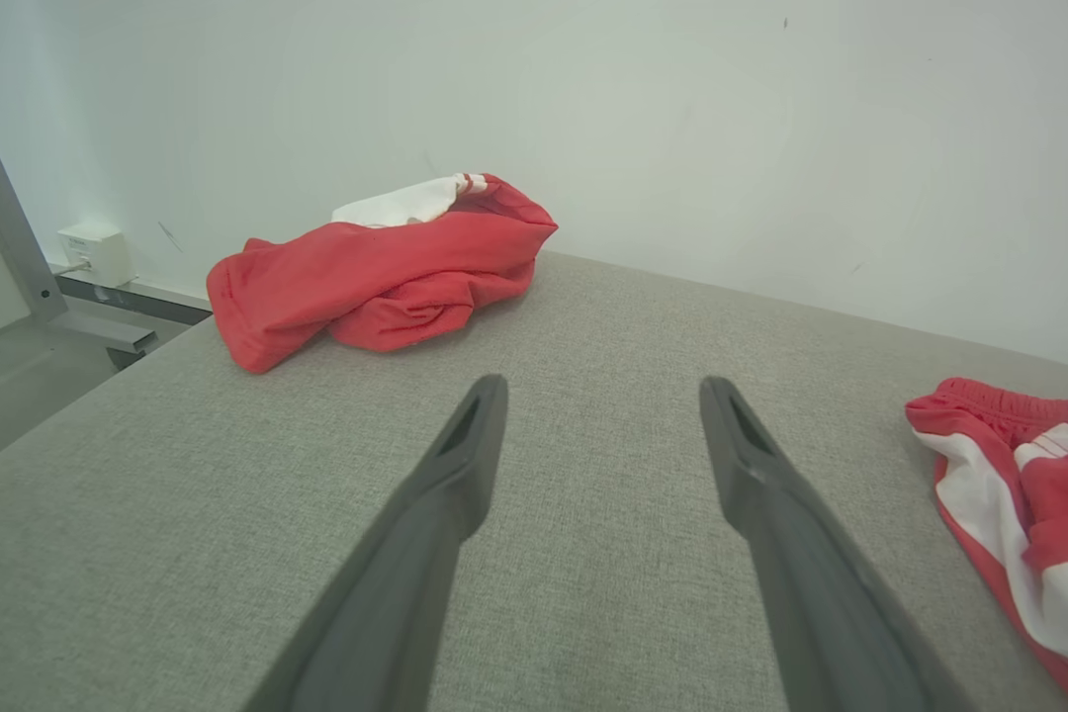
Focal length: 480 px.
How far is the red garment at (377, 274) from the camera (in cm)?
32.3
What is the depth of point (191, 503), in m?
0.21
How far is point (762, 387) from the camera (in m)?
0.32
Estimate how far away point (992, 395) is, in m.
0.26
